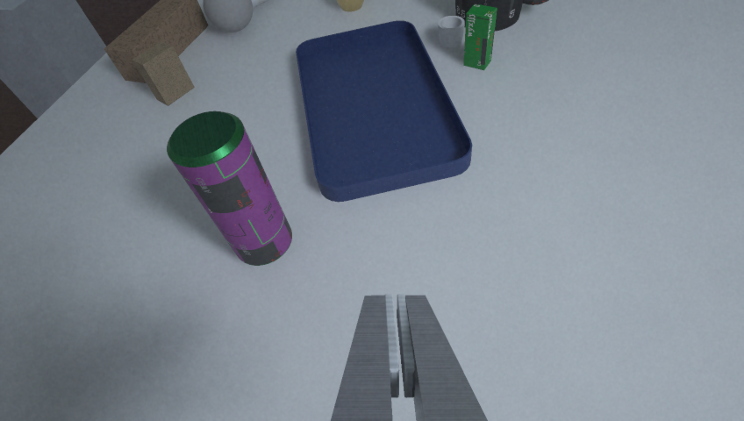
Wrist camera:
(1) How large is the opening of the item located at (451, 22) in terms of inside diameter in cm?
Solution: 2.5
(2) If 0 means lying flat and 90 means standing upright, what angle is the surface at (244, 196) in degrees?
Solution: 90
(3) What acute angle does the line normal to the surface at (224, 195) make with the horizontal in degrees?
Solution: 0
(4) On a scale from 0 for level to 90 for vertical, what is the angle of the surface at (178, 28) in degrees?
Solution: 90
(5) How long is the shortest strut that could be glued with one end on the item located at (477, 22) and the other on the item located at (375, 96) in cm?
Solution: 4.1
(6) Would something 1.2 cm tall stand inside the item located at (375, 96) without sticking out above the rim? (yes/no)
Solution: Yes
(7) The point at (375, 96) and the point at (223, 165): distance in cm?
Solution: 26.3
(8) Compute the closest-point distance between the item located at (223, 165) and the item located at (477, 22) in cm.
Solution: 28.8
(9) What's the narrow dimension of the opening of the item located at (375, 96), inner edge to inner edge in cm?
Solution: 14.9
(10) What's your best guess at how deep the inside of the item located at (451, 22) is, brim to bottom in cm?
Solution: 2.2
